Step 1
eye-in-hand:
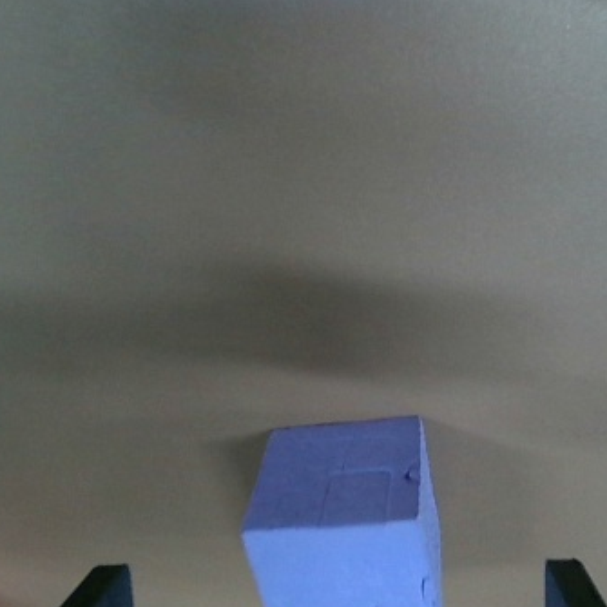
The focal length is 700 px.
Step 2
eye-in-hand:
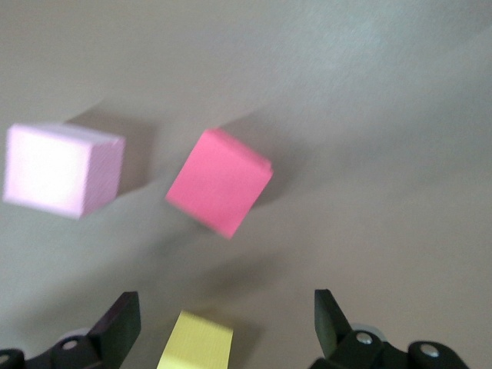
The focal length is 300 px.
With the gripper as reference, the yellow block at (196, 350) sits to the left.
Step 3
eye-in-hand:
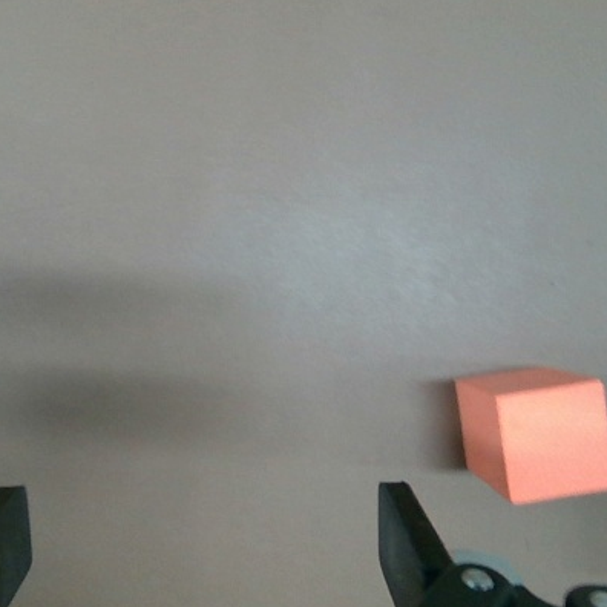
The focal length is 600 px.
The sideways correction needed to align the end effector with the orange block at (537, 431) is 6.7 inches right.
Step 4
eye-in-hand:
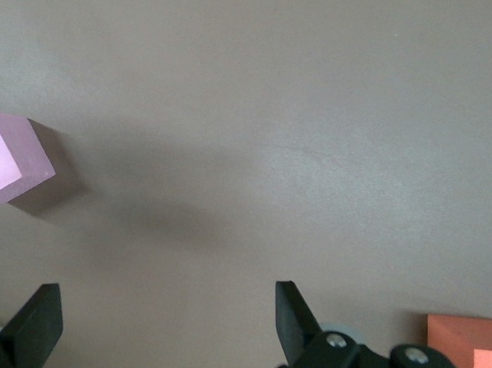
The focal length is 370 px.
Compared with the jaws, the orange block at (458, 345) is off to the right.
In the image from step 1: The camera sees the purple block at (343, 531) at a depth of 8.8 inches.
